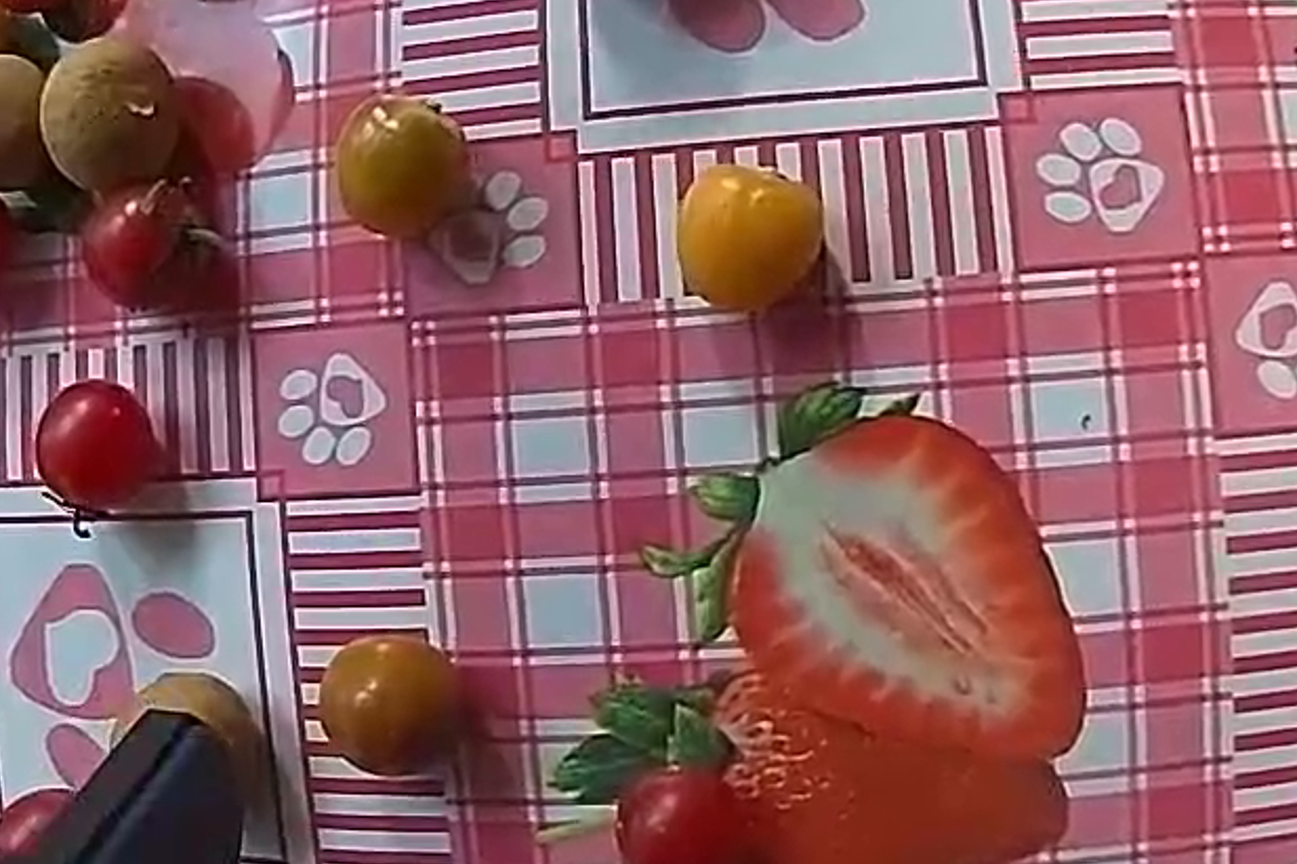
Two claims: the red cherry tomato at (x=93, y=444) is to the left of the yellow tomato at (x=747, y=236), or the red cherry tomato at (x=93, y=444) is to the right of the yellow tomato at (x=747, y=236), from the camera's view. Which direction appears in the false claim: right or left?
right
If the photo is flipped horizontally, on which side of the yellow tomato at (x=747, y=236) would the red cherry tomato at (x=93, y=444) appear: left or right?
right
